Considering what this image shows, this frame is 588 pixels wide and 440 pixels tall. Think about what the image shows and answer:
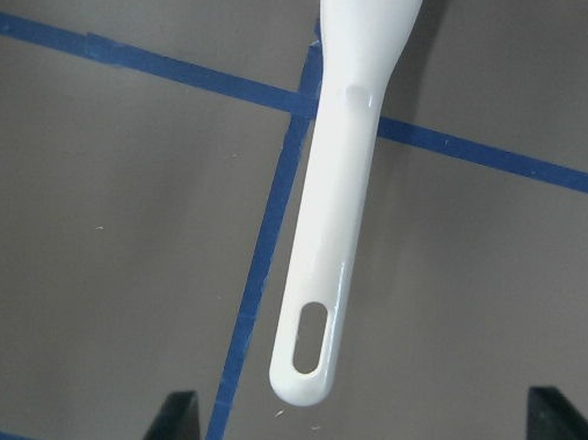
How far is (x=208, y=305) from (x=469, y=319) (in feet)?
0.47

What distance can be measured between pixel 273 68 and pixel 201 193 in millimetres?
71

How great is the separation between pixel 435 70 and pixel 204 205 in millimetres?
129

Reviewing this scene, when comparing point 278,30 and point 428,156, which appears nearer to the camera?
point 278,30

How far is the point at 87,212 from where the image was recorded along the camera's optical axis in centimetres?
27.4

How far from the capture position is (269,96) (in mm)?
248

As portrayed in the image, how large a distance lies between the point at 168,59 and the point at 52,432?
0.762 feet

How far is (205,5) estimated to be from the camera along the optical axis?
234 millimetres

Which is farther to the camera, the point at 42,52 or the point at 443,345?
the point at 443,345

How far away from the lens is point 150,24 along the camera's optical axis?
0.24m

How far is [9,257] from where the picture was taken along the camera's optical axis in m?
0.28

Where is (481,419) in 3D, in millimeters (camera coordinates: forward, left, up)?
(318, -112, -119)

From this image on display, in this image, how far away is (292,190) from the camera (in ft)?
0.87

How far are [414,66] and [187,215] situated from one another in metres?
0.13

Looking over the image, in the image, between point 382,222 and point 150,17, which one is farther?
point 382,222

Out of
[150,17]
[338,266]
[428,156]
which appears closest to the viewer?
[338,266]

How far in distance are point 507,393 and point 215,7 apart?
0.862 feet

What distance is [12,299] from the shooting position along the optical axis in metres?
0.29

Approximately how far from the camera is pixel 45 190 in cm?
27.0

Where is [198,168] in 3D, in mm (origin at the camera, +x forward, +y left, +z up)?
(263, 46, 25)

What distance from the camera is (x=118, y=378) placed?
1.023 ft

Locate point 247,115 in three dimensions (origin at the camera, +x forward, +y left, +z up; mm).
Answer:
(252, 22, 49)

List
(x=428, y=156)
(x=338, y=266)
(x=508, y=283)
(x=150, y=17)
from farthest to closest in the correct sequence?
1. (x=508, y=283)
2. (x=428, y=156)
3. (x=150, y=17)
4. (x=338, y=266)
